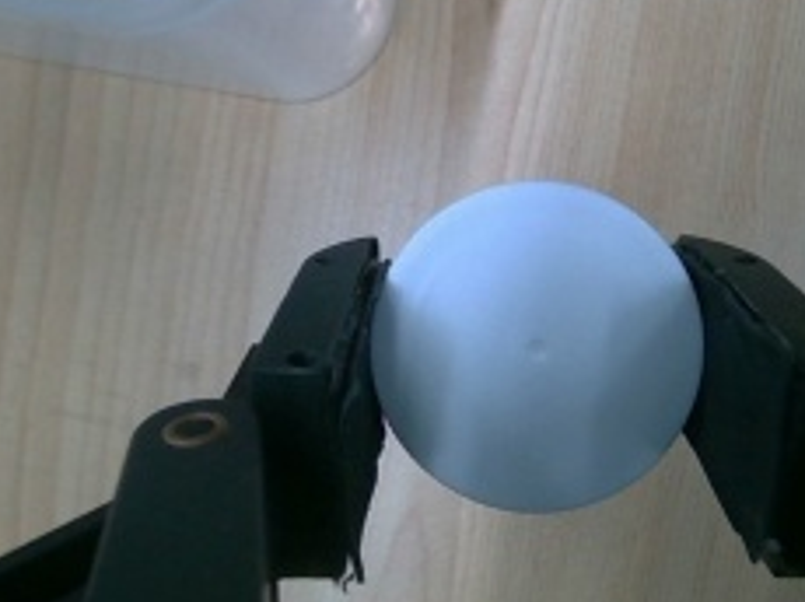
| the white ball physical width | 3.9 centimetres |
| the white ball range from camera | 8.6 centimetres |
